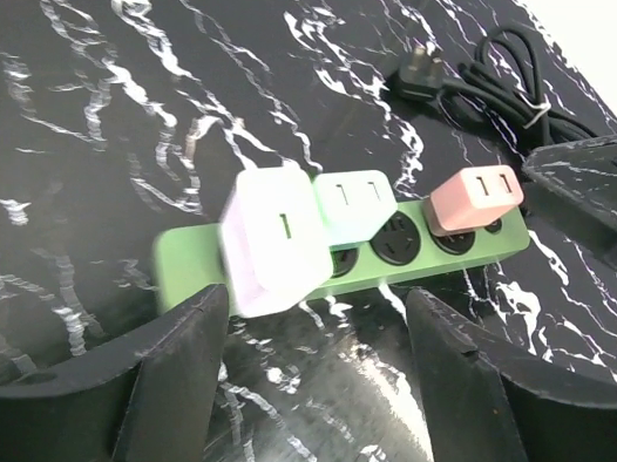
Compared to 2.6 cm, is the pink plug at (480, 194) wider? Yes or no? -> yes
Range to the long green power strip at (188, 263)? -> 23 cm
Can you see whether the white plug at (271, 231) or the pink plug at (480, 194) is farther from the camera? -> the pink plug
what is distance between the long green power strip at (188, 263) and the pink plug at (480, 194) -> 16 cm
